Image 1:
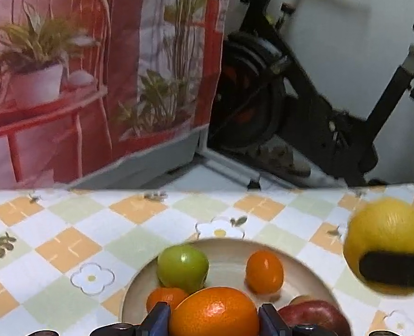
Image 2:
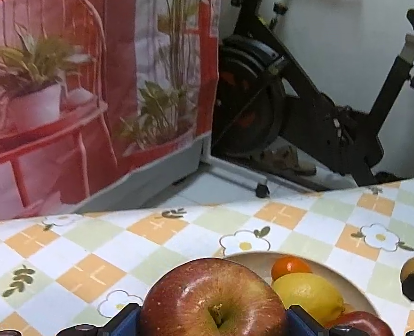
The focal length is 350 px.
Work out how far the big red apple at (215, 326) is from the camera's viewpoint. 12.3 centimetres.
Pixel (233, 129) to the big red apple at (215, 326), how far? 134.7 centimetres.
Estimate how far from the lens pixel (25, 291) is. 31.5 centimetres.
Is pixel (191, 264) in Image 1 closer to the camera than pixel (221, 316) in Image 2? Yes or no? No.
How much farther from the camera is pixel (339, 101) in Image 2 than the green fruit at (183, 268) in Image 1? 112.5 centimetres.
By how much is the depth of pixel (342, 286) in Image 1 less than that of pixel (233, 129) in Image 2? 109.9 centimetres.
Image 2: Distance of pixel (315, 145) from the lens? 130.4 centimetres.
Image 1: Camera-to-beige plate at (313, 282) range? 32.1 centimetres.
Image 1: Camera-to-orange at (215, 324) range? 12.3 centimetres.
